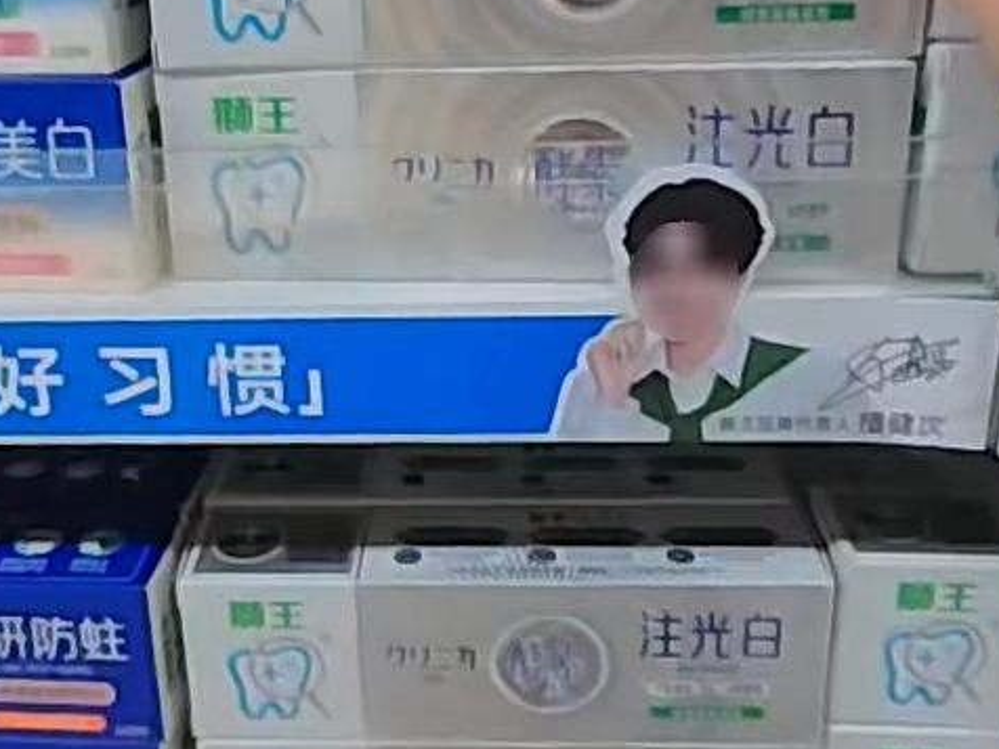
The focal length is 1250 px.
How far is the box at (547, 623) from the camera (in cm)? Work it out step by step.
Edge pixels: (181, 631), (830, 623)
Physical size ≈ 19.8 cm
Size in pixels = sqrt((830 - 181)^2 + (631 - 623)^2) = 649 px
Depth = focal length * physical size / size in pixels = 1250 * 19.8 / 649 = 38.1 cm
